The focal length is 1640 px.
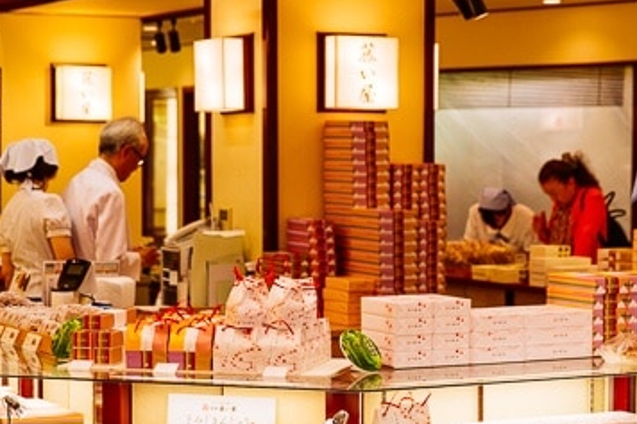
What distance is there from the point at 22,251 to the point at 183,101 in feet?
23.3

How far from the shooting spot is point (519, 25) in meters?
13.2

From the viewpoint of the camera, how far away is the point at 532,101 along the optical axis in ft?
44.0

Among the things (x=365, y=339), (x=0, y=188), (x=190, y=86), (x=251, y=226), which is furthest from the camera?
(x=190, y=86)

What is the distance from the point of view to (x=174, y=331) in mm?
5201

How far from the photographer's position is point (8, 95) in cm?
1214

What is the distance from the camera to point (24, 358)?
544cm

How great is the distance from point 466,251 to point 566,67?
2.33m

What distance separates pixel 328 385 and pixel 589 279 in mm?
1155

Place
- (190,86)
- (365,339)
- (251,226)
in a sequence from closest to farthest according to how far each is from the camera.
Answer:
(365,339) → (251,226) → (190,86)

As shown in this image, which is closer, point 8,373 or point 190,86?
point 8,373

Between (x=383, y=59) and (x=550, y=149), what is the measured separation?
15.9 ft

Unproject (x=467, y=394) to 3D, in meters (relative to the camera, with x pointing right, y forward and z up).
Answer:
(0.48, 5.23, -0.59)

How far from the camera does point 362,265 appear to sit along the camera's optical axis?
8477 millimetres

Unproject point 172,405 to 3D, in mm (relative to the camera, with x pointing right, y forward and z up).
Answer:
(-466, 5217, -617)

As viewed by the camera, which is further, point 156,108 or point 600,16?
point 156,108

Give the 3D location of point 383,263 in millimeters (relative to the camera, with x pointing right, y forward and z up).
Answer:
(334, 8367, -266)

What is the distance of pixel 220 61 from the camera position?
8797 millimetres

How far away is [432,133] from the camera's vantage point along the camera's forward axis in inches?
362

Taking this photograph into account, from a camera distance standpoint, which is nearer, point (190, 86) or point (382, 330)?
point (382, 330)

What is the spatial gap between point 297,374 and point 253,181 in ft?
12.7

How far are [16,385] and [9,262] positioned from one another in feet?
8.07

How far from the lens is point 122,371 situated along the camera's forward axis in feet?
16.8
